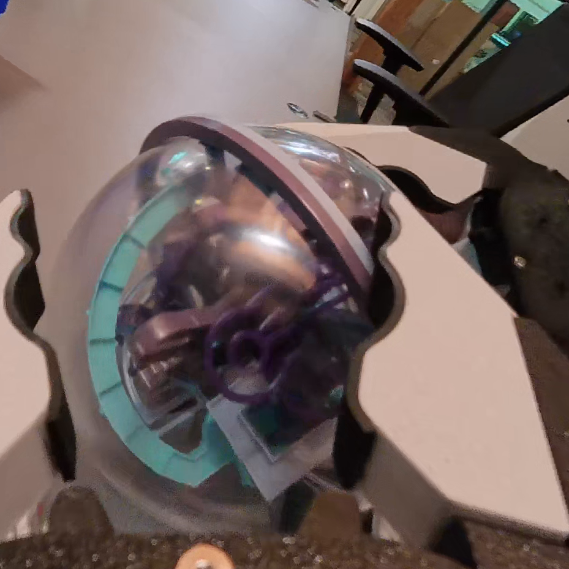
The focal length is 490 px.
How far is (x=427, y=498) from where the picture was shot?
0.069 metres

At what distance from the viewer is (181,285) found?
0.432 feet

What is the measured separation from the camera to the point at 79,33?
1.537ft

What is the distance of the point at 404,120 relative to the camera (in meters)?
1.063

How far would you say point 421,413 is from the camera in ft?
0.255

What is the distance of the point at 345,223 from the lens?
0.422ft

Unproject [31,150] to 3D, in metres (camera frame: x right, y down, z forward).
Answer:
(-0.177, -0.094, 0.312)

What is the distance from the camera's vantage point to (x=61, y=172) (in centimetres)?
31.8

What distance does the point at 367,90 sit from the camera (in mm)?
4315

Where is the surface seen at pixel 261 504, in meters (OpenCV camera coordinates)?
(-0.009, 0.062, 0.150)

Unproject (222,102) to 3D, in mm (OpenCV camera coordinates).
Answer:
(-77, -217, 557)

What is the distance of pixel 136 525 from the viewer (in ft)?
0.671

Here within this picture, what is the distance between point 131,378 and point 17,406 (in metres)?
0.066
